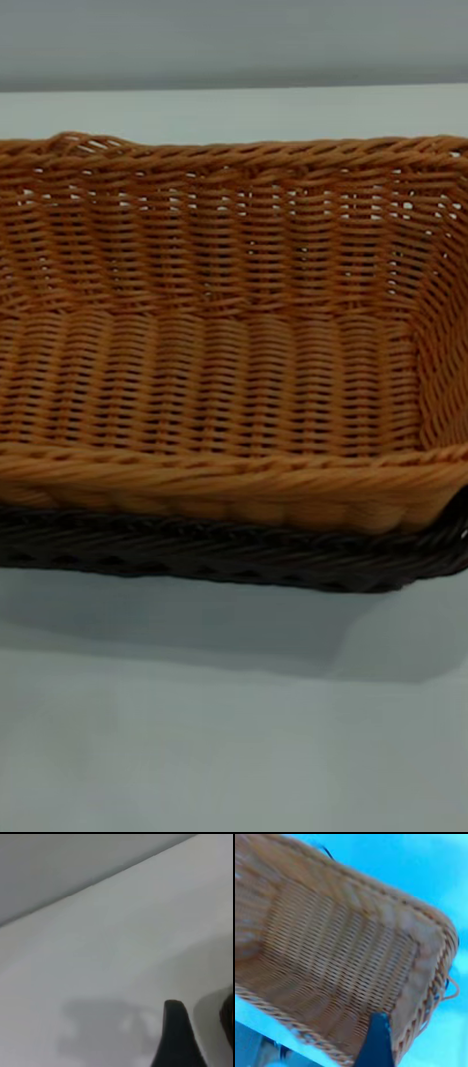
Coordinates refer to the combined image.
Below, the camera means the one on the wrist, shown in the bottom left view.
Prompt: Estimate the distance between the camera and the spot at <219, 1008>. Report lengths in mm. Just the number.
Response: 491

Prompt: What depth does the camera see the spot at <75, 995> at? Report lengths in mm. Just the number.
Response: 505

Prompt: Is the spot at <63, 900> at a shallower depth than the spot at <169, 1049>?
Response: Nope.

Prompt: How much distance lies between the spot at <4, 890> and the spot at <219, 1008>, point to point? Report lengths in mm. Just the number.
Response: 405

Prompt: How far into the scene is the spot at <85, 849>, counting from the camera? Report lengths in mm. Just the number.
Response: 497

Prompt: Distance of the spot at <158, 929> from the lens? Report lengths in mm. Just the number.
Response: 527

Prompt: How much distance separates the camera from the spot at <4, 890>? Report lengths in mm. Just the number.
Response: 499

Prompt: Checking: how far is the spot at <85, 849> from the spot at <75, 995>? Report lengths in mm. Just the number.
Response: 244

